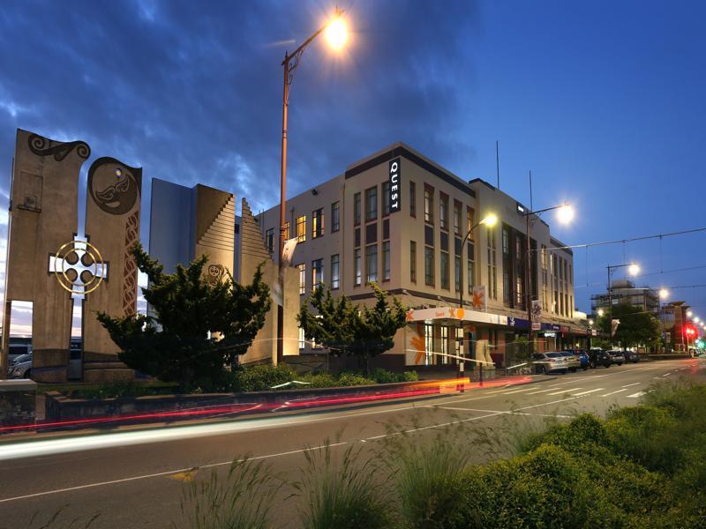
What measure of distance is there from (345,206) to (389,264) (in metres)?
7.18

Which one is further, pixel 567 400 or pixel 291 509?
pixel 567 400

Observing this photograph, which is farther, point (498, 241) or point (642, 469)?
point (498, 241)

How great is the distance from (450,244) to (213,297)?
28.1 m

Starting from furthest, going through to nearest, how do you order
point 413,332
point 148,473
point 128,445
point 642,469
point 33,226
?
point 413,332 → point 33,226 → point 128,445 → point 148,473 → point 642,469

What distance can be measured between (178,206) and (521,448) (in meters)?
22.1

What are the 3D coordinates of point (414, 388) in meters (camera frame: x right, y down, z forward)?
(2.78, 5.63, 23.06)

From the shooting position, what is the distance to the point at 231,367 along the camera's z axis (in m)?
18.1

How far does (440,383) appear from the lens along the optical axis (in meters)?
25.0

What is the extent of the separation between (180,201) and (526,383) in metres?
23.0

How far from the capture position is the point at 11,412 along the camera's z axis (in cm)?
1152

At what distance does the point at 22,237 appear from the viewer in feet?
53.6

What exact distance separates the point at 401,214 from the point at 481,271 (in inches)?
484

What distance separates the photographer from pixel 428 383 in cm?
2392

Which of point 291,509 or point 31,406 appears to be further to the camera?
point 31,406

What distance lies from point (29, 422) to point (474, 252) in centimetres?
3739

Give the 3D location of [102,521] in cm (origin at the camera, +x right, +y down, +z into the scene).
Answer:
(-293, 301, 594)

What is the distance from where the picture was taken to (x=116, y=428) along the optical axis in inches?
497

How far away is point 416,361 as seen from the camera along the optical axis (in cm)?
3494

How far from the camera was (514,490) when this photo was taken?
13.0 feet

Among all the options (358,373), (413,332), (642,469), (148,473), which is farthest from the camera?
(413,332)

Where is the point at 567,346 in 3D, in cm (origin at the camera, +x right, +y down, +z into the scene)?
(2882, 1107, 6812)

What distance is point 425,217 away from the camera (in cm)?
3822
